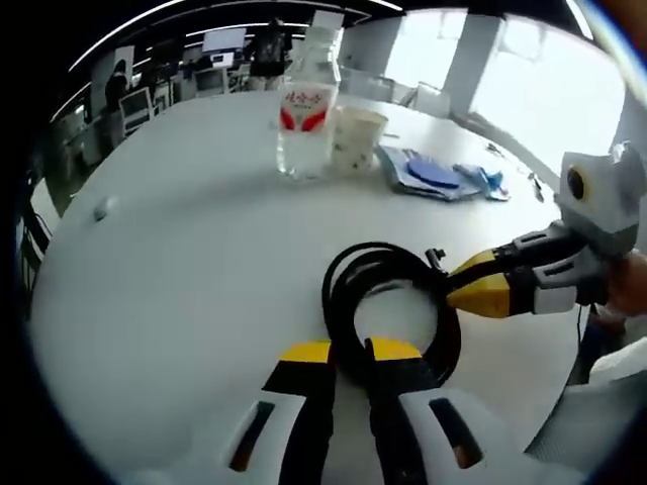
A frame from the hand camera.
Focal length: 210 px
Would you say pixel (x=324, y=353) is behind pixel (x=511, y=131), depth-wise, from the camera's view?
no
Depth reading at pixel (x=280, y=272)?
around 6.0 in
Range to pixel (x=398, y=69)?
around 113.4 in
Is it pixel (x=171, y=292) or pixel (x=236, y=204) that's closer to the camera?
pixel (x=171, y=292)
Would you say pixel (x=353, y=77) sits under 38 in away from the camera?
no
